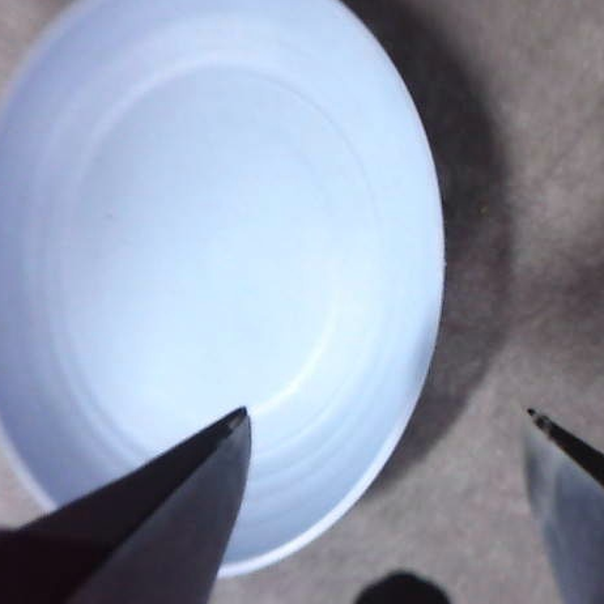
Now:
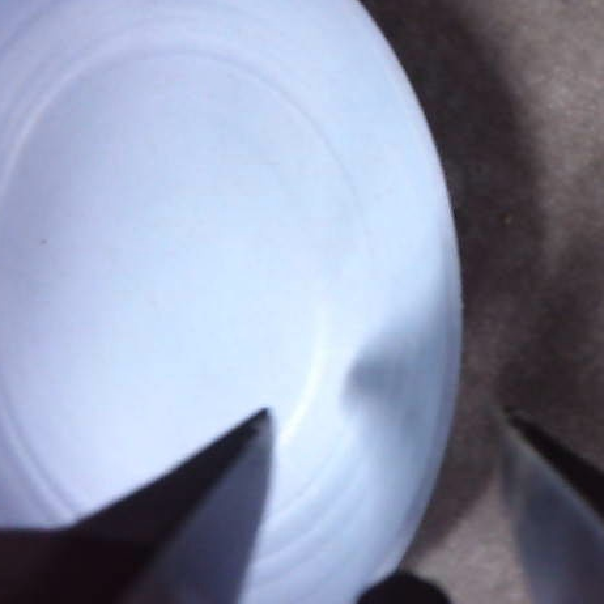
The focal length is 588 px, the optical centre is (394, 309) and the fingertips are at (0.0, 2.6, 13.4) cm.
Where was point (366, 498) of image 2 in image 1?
[355, 433]
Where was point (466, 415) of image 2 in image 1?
[445, 357]
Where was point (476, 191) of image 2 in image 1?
[460, 187]
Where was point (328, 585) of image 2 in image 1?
[316, 500]
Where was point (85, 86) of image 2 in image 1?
[153, 96]
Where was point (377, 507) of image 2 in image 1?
[363, 438]
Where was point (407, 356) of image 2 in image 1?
[401, 322]
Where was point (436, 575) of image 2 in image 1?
[414, 483]
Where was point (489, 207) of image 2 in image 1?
[470, 199]
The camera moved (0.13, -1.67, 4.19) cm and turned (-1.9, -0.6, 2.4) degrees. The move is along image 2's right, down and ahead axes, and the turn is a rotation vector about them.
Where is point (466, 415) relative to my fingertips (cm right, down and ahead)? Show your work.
In image 1: (445, 357)
Lens distortion: small
Without the rotation = (445, 357) rotated by (1.9, 0.6, -2.4) degrees = (453, 335)
Parallax in y = 335 - 415 = -80 px
Pixels from centre = 335 - 309 = 26 px
Depth = (focal length * move down - pixels from centre * move ahead) / parallax = (588 * (-1.67) - 26 * 4.19) / (-80) = (-981.96 - 108.94) / (-80) = -1090.9 / (-80) = 13.6 cm
Right of the camera = (x - centre x) * depth / focal length = (466 - 394) * 13.6 / 588 = 1.7 cm
Down from the camera = (y - centre y) * depth / focal length = (415 - 309) * 13.6 / 588 = 2.5 cm
Offset = (right, down, depth) - fingertips = (1.7, 2.5, 13.6) - (0.0, 2.6, 13.4) = (1.7, -0.1, 0.2) cm
Between the fingers? yes
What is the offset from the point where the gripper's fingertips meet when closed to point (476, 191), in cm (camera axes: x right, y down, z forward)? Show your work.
In image 1: (460, 187)
Lens distortion: small
Without the rotation = (460, 187) rotated by (1.9, 0.6, -2.4) degrees = (461, 164)
Parallax in y = 164 - 191 = -27 px
Pixels from centre = 164 - 309 = -145 px
Depth = (focal length * move down - pixels from centre * move ahead) / parallax = (588 * (-1.67) - (-145) * 4.19) / (-27) = (-981.96 - (-607.55)) / (-27) = -374.41 / (-27) = 13.9 cm
Right of the camera = (x - centre x) * depth / focal length = (476 - 394) * 13.9 / 588 = 1.9 cm
Down from the camera = (y - centre y) * depth / focal length = (191 - 309) * 13.9 / 588 = -2.8 cm
Offset = (right, down, depth) - fingertips = (1.9, -2.8, 13.9) - (0.0, 2.6, 13.4) = (1.9, -5.4, 0.5) cm
Between the fingers? no
